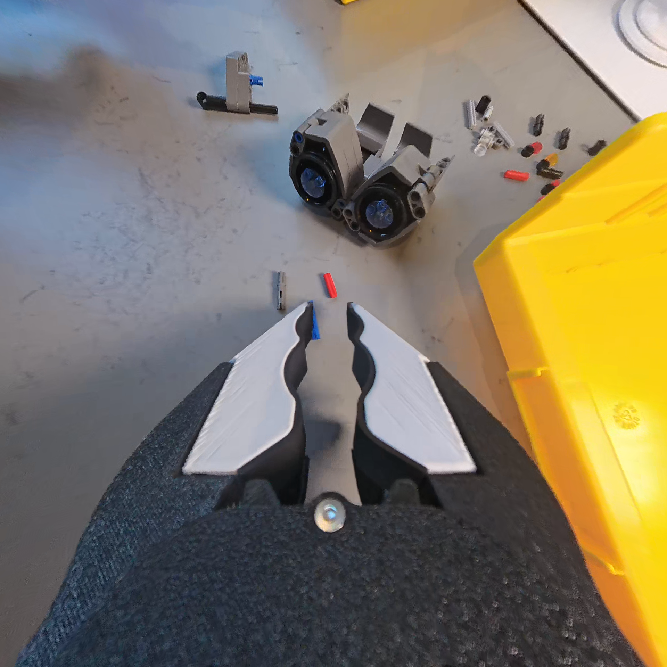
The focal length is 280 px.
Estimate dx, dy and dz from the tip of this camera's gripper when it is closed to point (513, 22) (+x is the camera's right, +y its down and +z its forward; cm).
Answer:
(15.0, -24.4, 8.0)

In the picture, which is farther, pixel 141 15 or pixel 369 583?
pixel 141 15

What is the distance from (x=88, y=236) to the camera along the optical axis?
0.18 metres

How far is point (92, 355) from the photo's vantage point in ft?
0.53

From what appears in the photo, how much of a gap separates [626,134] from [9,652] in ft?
1.05

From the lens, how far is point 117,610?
0.04 metres

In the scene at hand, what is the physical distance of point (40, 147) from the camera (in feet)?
0.61

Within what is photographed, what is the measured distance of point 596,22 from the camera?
0.760 feet

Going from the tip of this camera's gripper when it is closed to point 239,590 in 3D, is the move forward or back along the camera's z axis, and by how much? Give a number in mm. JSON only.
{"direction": "back", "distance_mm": 110}

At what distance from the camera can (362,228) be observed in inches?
6.53

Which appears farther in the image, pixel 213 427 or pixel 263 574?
pixel 213 427

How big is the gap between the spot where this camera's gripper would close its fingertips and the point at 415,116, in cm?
16.9

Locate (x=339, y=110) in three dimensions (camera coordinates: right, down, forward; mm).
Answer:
(4, -137, 172)

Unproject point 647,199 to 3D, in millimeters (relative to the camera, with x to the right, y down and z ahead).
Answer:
(130, -56, 116)

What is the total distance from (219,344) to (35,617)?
15.0cm

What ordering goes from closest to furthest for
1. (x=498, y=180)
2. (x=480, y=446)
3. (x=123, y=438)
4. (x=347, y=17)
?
(x=480, y=446) → (x=123, y=438) → (x=498, y=180) → (x=347, y=17)

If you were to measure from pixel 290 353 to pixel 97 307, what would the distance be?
0.14 metres

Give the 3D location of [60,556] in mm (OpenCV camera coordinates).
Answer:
(-134, 109, 138)

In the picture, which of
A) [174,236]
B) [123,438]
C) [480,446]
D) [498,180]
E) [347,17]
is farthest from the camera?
[347,17]

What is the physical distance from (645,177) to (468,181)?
10.7 centimetres

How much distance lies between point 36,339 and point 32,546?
0.11 meters

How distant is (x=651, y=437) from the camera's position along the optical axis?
0.16 m

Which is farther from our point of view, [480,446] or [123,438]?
[123,438]

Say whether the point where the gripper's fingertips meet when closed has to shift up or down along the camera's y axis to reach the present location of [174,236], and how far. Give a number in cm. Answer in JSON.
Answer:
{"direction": "up", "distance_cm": 4.8}

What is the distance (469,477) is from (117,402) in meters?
0.18

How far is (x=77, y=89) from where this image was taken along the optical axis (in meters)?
0.20

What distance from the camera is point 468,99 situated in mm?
214
